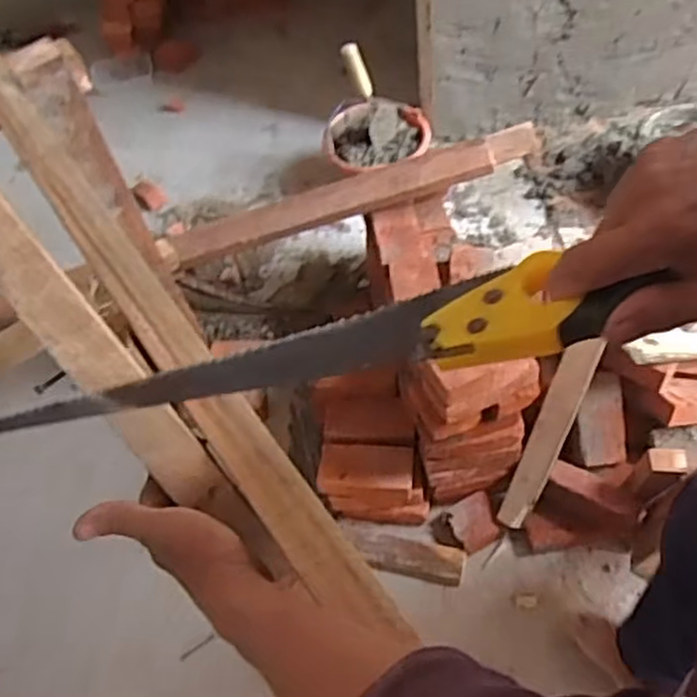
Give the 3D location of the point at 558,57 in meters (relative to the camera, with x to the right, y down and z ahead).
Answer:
(0.487, -0.672, 1.673)

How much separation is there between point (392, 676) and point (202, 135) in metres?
1.75

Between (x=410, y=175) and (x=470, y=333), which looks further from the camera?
(x=410, y=175)

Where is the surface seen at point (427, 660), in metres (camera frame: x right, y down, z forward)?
(0.036, 0.136, 0.330)

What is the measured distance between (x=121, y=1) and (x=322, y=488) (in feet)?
4.88

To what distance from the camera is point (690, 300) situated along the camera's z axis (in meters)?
0.33

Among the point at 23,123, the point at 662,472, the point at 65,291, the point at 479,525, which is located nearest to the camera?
the point at 65,291

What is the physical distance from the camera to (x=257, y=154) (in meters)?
1.91

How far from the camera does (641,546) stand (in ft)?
3.71

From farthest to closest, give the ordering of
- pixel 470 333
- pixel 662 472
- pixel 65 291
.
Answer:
pixel 662 472 → pixel 65 291 → pixel 470 333

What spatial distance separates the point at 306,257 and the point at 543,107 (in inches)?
27.30

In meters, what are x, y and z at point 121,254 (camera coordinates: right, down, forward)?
(-0.184, -0.078, 0.623)

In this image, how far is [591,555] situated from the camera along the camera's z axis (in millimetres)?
1248

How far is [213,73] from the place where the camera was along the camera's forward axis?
204.3cm

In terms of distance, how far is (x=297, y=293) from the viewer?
5.206ft

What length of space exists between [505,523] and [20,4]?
1.87 m

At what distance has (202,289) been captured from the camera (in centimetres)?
152.1

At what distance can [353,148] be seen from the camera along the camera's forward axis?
164.4 centimetres

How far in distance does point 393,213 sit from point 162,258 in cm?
40.8

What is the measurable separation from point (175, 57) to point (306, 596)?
6.169ft

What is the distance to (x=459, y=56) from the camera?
163.3 cm

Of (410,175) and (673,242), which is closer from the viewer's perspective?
(673,242)

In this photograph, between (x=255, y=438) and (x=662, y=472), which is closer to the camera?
(x=255, y=438)
